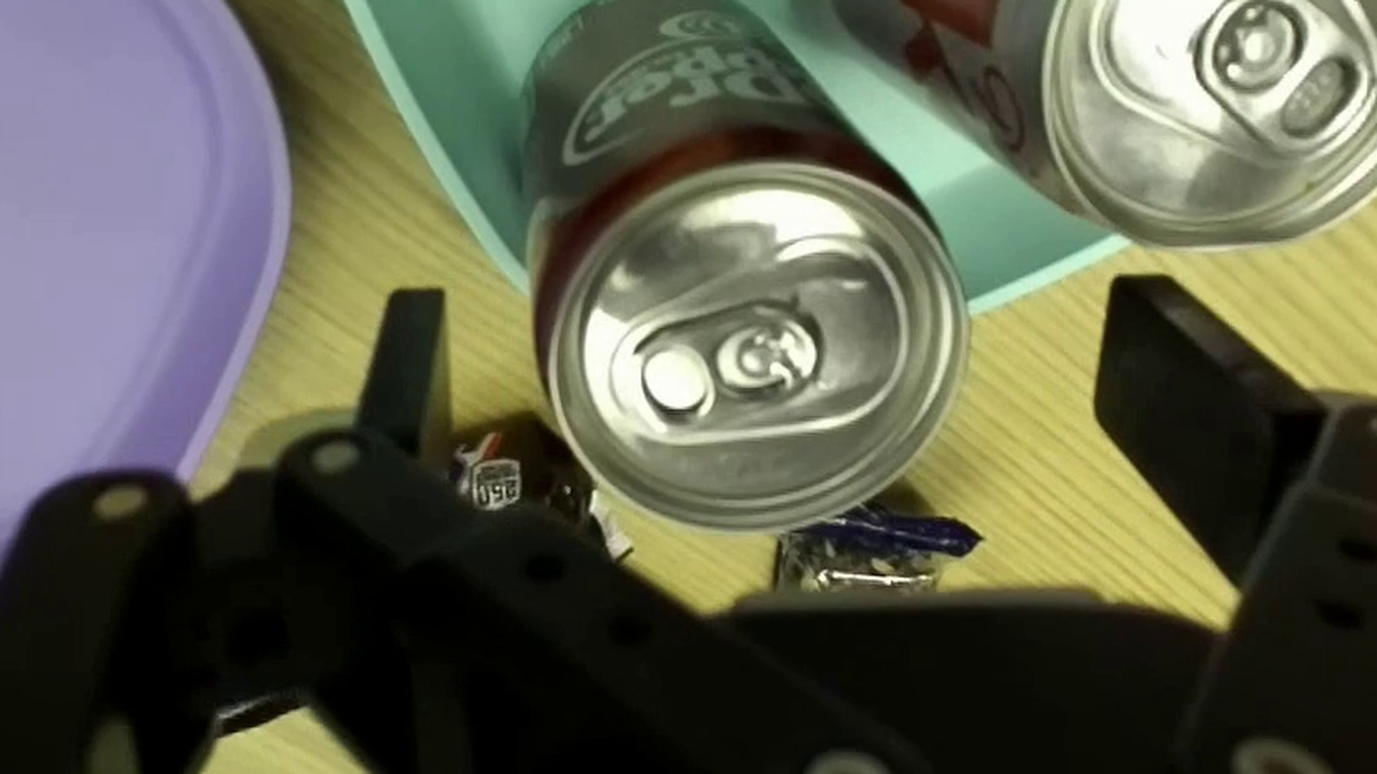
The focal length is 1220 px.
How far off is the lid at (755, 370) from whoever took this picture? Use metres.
0.153 m
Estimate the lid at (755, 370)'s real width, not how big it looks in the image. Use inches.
2.0 in
